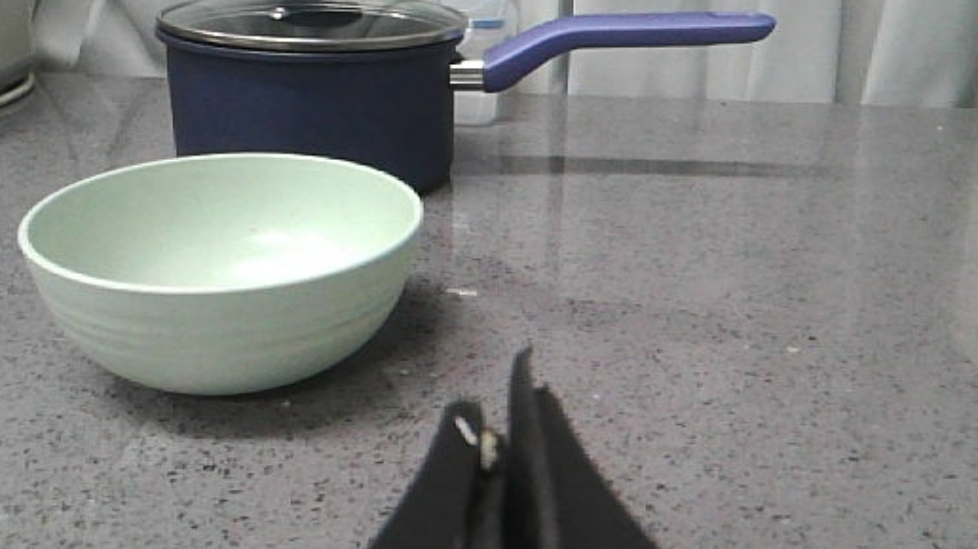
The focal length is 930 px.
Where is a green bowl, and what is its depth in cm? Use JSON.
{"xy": [221, 270], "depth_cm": 38.7}
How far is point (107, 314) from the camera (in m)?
0.276
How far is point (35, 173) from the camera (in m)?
0.540
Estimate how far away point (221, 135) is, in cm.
47.8
